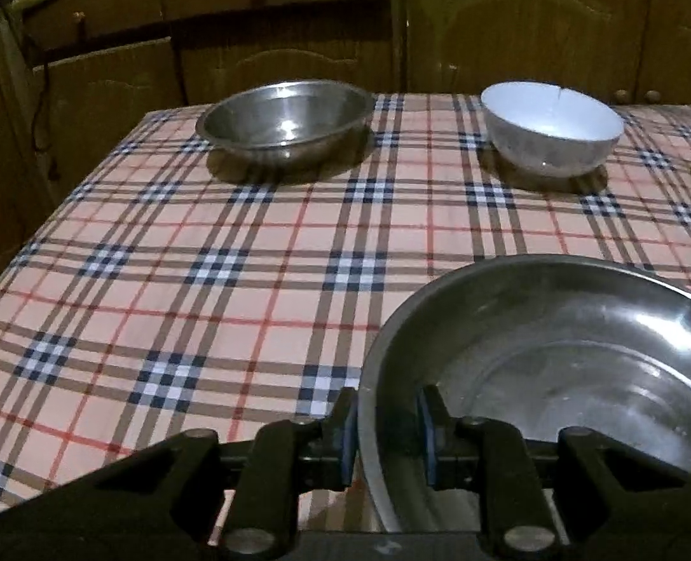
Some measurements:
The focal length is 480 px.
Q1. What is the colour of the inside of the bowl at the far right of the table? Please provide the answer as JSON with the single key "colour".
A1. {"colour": "white"}

Q2. i need the depth for pixel (491,164)
(in mm) Leave out the unit.
A2. 412

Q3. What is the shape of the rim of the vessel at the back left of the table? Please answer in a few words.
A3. Round, circular

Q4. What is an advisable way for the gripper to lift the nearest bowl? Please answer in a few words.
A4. Grip the rim firmly; keep it level.

